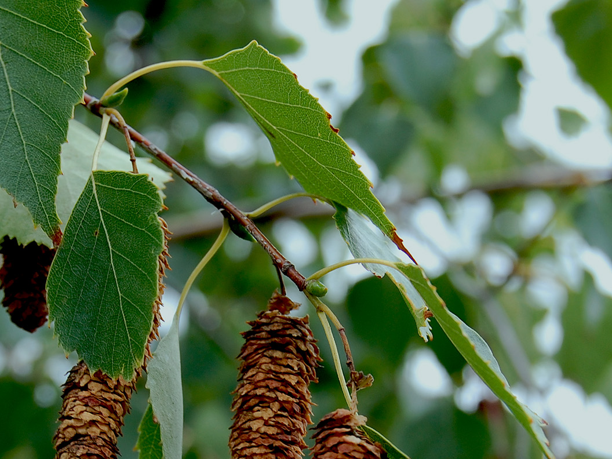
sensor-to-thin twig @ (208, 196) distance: 0.140 metres
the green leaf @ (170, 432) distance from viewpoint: 0.134 metres
